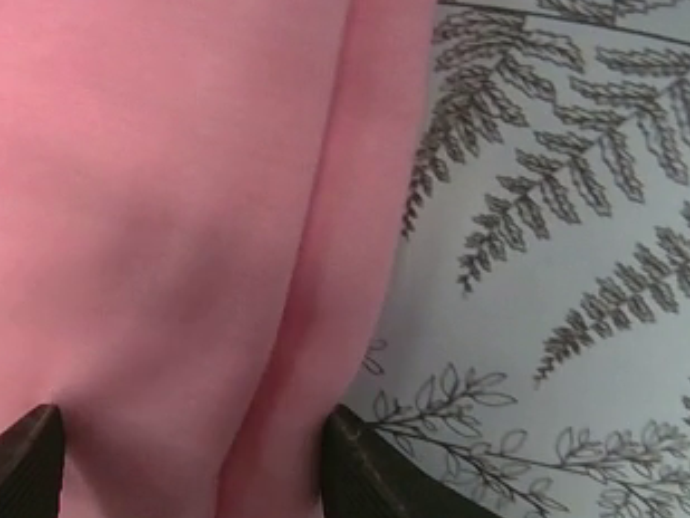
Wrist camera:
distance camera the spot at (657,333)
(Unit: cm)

13.5

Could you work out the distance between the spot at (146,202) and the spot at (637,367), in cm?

7.7

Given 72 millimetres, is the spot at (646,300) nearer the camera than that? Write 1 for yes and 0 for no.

0

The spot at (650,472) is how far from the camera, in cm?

14.1

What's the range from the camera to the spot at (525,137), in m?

0.133

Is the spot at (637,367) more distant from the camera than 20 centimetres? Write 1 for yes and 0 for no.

0

